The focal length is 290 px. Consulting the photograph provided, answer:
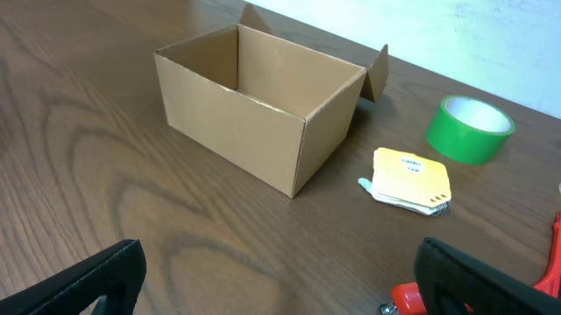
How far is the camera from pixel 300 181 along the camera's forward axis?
0.292 m

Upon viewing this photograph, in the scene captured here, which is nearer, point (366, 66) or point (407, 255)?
point (407, 255)

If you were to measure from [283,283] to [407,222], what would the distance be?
0.470ft

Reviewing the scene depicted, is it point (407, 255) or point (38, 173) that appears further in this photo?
point (38, 173)

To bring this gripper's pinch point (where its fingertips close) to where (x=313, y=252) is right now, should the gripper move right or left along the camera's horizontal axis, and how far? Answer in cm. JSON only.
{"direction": "right", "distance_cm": 3.2}

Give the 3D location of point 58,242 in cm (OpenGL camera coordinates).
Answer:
(-18.8, -7.4, -24.1)

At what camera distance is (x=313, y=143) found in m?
0.270

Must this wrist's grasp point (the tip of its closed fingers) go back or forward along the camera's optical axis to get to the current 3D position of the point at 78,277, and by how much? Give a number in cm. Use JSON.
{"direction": "back", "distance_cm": 2.5}

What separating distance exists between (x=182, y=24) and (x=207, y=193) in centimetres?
50.0

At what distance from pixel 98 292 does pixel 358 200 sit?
26.6 centimetres

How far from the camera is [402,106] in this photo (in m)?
0.456

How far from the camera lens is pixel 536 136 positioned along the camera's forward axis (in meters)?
0.424

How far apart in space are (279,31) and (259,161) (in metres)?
0.461

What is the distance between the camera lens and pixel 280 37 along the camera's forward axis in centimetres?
62.8

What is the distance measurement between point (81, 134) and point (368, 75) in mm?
353

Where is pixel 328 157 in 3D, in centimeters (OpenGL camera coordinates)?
(6.2, -0.2, -35.0)

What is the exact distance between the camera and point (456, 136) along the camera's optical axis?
35.2cm

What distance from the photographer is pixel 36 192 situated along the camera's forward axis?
27.5cm

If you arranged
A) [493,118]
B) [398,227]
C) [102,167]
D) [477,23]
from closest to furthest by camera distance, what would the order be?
[398,227], [102,167], [493,118], [477,23]

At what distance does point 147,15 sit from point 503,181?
759 millimetres

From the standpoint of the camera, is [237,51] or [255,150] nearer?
[255,150]

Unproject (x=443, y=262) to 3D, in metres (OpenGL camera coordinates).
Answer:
(0.046, -0.029, -0.078)

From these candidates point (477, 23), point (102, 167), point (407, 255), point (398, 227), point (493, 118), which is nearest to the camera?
point (407, 255)

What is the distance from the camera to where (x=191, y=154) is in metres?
0.333

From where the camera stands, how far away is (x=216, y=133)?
1.024ft

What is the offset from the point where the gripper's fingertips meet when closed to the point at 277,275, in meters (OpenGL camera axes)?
(0.000, -0.065, -0.142)

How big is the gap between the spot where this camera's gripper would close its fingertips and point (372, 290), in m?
0.177
